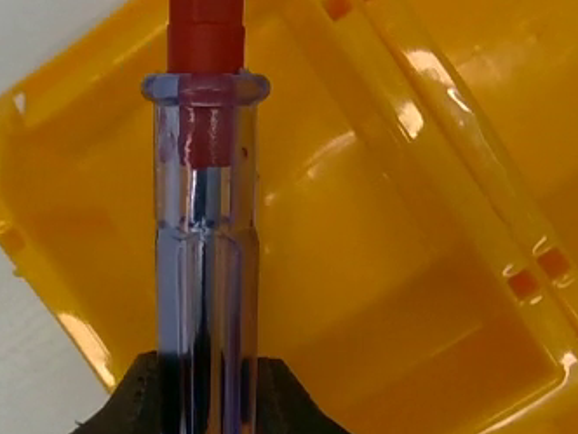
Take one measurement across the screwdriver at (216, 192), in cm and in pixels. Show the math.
Physical size ≈ 1.9 cm
Opposite edges: (155, 192), (255, 192)
Size in the image = 255 - 155 = 100 px
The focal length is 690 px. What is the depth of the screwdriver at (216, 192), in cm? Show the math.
Distance from the camera = focal length · physical size / size in the image = 690 · 1.9 / 100 = 13.1 cm
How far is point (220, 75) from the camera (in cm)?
12.3
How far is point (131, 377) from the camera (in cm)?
13.4
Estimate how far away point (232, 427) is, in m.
0.138
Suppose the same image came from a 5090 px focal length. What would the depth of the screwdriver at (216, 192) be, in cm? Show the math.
Distance from the camera = focal length · physical size / size in the image = 5090 · 1.9 / 100 = 96.7 cm
